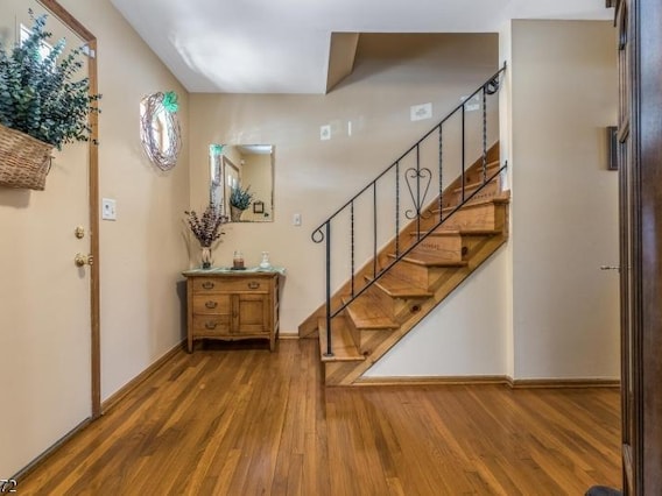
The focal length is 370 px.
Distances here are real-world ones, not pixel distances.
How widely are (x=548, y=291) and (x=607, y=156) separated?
3.24 feet

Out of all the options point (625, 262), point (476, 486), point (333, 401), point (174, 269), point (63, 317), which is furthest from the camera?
point (174, 269)

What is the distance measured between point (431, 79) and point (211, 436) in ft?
11.9

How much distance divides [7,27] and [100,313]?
4.65 feet

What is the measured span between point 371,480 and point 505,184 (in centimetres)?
208

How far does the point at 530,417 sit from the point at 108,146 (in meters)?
2.93

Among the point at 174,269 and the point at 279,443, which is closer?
the point at 279,443

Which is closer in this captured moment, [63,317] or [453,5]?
[63,317]

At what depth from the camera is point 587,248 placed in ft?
8.26

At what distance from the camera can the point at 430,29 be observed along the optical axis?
2.64 m

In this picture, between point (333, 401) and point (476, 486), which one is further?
point (333, 401)

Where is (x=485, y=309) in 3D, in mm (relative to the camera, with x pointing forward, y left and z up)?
(2565, -1063, -422)

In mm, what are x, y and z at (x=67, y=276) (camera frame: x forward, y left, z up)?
(1818, 1311, -142)

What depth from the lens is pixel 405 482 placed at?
4.99ft

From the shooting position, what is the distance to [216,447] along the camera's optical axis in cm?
178

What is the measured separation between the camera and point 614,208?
2.52 metres

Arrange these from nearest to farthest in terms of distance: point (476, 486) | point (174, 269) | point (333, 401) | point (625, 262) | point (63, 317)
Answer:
point (625, 262)
point (476, 486)
point (63, 317)
point (333, 401)
point (174, 269)

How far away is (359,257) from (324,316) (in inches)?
27.0

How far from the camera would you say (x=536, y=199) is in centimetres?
252

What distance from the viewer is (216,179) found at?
375 cm

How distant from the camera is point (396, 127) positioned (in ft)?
12.3

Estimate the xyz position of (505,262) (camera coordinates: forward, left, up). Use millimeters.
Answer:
(2567, -1200, -101)

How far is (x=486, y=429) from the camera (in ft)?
6.44
